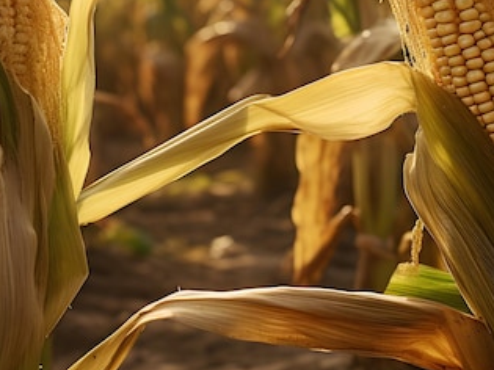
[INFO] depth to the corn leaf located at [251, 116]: 67.5 centimetres
